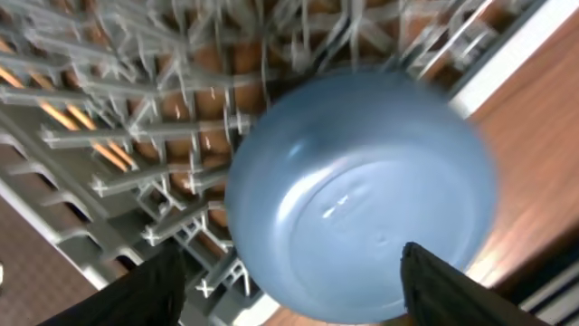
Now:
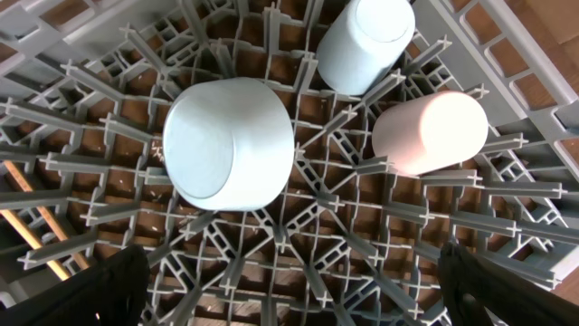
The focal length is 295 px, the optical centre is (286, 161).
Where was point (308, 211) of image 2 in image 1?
out of view
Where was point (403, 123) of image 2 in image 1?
out of view
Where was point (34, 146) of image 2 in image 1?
out of view
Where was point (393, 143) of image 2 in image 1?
out of view
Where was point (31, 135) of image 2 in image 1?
out of view
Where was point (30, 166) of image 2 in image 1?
out of view
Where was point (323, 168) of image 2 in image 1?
out of view
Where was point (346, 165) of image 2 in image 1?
out of view
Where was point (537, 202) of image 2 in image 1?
out of view
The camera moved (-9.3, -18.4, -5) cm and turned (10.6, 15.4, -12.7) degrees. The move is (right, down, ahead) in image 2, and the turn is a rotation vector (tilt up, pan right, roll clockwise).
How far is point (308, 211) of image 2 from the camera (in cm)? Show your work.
Same point in image 1: out of view, so can't triangulate
Depth ~ 30.8 cm
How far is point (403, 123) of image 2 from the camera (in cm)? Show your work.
Same point in image 1: out of view, so can't triangulate
Depth ~ 24.9 cm
